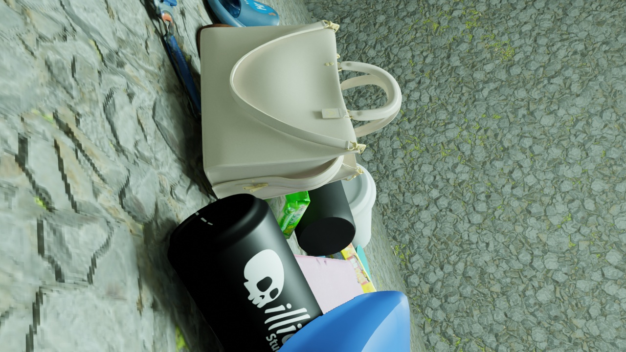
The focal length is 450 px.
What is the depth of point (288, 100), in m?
0.413
